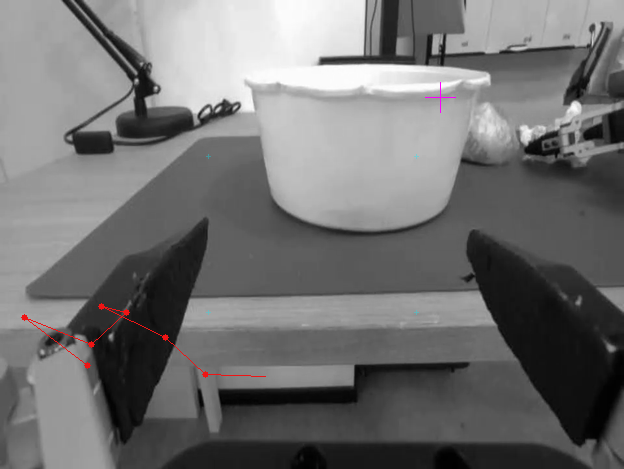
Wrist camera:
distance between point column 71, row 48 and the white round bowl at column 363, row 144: 0.82 meters.
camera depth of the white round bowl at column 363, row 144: 0.22 meters.
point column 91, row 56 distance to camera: 0.73 meters.
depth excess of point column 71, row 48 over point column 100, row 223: 0.43 meters.
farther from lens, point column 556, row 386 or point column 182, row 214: Point column 182, row 214.
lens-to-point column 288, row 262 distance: 0.24 meters.
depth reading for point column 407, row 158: 0.23 meters.
